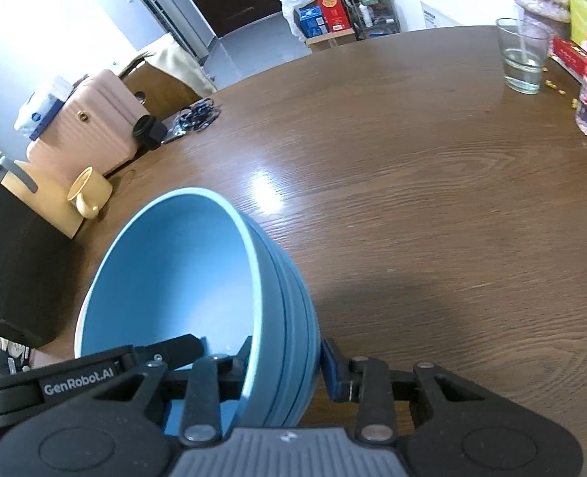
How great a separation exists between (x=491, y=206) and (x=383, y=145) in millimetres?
157

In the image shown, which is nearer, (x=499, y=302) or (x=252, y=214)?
(x=499, y=302)

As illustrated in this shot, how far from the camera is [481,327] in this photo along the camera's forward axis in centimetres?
21.3

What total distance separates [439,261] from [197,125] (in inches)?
21.31

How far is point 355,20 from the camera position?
5.189 feet

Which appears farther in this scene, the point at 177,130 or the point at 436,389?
the point at 177,130

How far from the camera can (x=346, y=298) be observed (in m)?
0.28

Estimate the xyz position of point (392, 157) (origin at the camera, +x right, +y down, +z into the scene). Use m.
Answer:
(0.120, -0.101, 0.346)

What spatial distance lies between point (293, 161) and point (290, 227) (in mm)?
112

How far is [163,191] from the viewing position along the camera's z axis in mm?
506

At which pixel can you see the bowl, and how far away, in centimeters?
(176, 273), 17.9 centimeters

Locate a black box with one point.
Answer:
(6,265)

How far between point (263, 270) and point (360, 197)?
0.25 meters

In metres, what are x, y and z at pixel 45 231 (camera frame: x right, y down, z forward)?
(-0.558, -0.036, 0.509)

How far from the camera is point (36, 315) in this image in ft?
1.39

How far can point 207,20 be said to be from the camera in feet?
12.29

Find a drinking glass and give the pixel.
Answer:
[523, 58]

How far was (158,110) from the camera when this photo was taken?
0.81 metres

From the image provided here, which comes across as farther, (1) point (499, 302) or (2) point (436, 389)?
(1) point (499, 302)

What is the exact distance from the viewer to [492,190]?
0.895 ft
